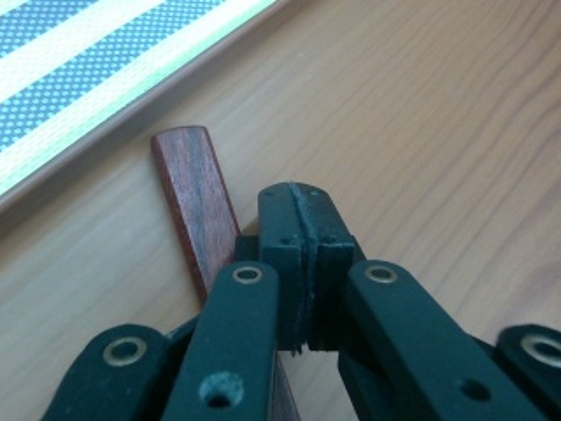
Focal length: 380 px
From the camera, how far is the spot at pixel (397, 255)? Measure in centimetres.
13 cm.
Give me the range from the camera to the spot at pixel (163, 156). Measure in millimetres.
101 mm.
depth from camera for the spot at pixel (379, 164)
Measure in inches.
5 in.
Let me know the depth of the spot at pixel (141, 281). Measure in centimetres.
10 cm.
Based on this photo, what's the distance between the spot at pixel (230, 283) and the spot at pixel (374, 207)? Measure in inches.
3 in.
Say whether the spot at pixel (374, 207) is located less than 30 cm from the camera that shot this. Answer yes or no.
Yes.
